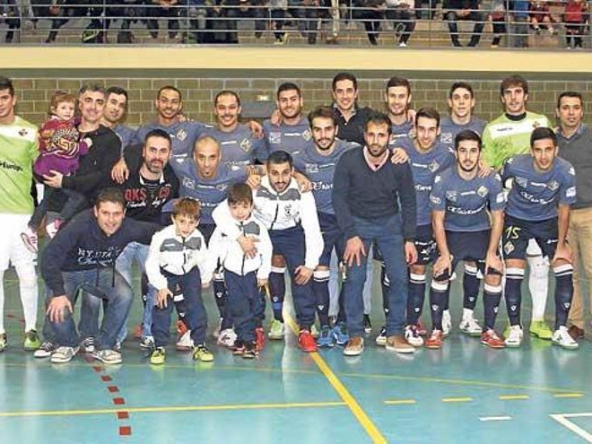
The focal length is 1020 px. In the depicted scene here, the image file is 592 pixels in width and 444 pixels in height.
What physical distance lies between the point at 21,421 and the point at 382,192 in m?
3.29

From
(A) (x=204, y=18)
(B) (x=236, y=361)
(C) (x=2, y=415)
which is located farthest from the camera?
(A) (x=204, y=18)

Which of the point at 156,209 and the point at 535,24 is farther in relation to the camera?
the point at 535,24

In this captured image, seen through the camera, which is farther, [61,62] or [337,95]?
[61,62]

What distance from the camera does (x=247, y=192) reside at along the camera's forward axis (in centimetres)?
774

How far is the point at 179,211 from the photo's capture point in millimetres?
7616

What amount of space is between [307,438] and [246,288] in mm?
2207

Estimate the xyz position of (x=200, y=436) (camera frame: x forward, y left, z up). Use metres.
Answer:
(5.93, 0.56, -1.25)

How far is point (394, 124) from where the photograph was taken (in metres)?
8.59

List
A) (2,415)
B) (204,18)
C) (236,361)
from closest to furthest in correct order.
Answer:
1. (2,415)
2. (236,361)
3. (204,18)

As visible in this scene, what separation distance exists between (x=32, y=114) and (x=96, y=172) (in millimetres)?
11050

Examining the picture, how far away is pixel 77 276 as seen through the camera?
771 cm

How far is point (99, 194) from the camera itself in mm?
7593

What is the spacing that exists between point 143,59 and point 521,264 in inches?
406

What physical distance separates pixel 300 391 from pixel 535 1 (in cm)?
1387

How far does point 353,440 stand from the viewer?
5843 millimetres

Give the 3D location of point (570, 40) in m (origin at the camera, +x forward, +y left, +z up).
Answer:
(19.55, -5.22, 3.44)

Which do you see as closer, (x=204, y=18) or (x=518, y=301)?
(x=518, y=301)

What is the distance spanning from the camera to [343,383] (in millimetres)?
7128

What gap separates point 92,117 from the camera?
25.8 feet

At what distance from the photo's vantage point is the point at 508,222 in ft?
27.7

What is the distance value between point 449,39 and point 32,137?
12.7 meters

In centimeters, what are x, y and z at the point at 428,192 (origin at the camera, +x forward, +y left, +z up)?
(841, -108, 24)
